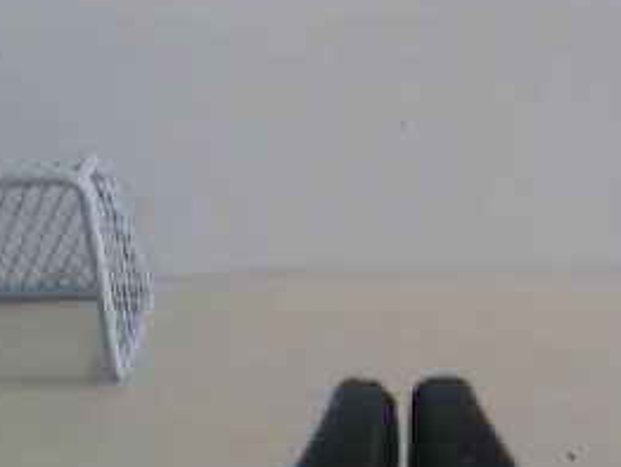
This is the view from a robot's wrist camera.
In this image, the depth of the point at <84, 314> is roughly 28.1 inches.
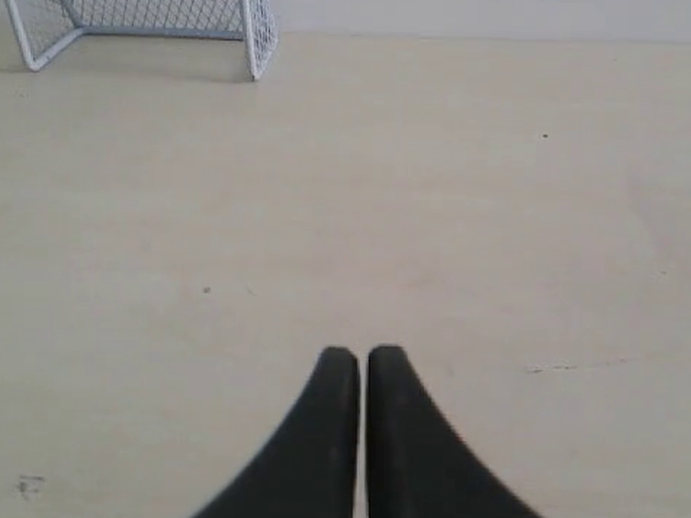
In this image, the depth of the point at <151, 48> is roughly 25.8 inches.
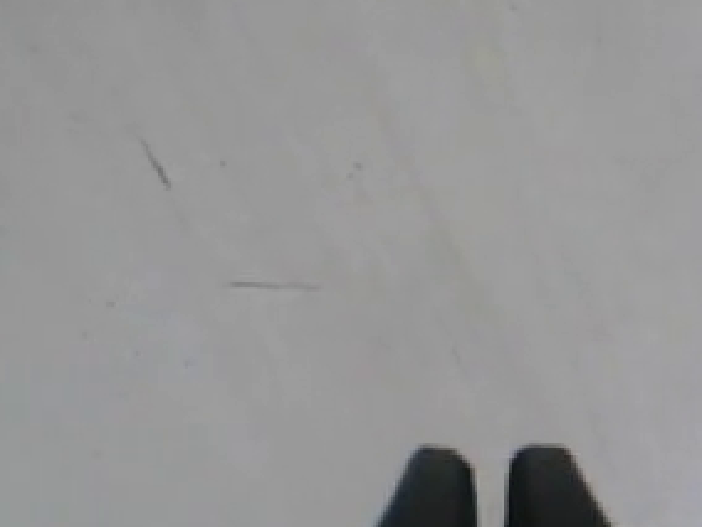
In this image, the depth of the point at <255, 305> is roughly 7.8 inches.
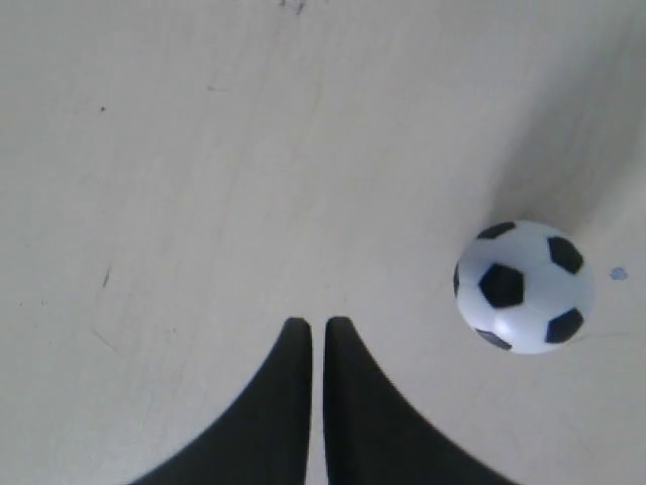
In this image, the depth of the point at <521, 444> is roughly 6.7 inches.
